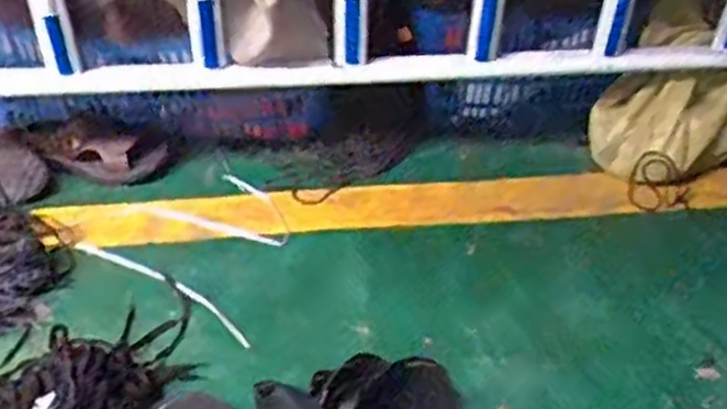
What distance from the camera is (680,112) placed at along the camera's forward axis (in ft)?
5.34

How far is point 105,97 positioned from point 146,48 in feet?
0.47

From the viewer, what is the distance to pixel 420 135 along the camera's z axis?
1.68 meters

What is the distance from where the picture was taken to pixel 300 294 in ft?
4.46

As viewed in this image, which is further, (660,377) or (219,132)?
(219,132)

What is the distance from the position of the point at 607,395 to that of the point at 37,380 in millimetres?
786

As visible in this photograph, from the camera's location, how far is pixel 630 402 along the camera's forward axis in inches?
48.64

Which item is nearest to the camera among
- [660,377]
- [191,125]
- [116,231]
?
[660,377]

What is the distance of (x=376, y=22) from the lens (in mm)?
1468

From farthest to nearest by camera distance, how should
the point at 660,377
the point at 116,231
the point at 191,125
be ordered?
1. the point at 191,125
2. the point at 116,231
3. the point at 660,377

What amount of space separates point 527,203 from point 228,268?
52.8 centimetres

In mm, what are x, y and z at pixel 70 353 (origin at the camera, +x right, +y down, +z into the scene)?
(-396, 202, 1168)

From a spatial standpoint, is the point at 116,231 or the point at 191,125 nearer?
the point at 116,231

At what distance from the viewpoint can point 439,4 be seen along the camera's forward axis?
55.69 inches

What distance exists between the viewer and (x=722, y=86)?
163.5 cm

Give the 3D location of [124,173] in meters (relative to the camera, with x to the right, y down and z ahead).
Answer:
(-0.424, -0.056, 1.528)

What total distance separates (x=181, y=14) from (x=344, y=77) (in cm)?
30.2

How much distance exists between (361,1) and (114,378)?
27.26 inches

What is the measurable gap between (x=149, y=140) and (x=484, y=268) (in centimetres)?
64.2

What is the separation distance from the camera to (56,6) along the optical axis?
4.187 feet

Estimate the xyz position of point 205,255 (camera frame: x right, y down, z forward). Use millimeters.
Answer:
(-256, 83, 1394)

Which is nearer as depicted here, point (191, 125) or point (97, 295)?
point (97, 295)

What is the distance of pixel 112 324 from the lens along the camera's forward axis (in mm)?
1280
